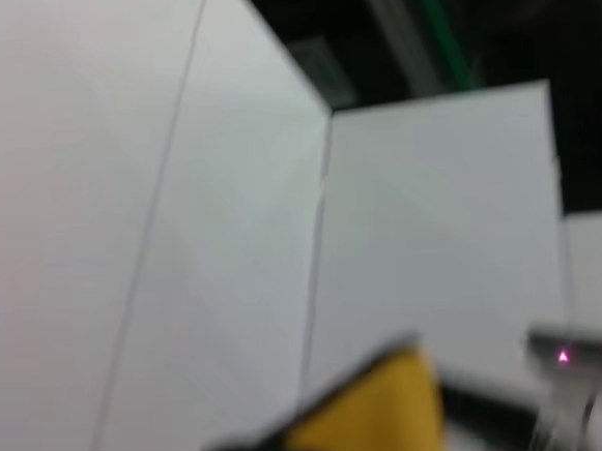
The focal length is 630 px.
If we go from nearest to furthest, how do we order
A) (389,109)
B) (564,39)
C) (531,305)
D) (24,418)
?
(24,418) < (531,305) < (389,109) < (564,39)

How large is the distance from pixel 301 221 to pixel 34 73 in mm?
557

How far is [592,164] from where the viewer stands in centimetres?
389.1

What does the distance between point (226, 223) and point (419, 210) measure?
0.376m

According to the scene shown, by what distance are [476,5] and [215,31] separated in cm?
266.4

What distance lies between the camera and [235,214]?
0.870m

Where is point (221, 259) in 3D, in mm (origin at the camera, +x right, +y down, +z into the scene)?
(-104, 44, 820)

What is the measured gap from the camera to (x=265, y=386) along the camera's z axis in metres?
0.884

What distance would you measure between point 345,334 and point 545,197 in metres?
0.384

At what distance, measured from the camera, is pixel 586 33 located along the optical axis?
316.6 centimetres

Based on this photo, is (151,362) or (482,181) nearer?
(151,362)

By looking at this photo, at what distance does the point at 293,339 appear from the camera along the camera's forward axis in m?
0.980

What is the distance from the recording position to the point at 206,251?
79.1cm

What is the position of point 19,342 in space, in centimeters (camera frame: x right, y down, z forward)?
(-22.9, 9.6, 51.7)

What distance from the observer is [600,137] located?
12.346ft

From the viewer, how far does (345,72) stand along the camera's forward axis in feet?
11.139

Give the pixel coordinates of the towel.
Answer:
[377, 420]

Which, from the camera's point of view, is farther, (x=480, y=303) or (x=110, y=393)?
(x=480, y=303)
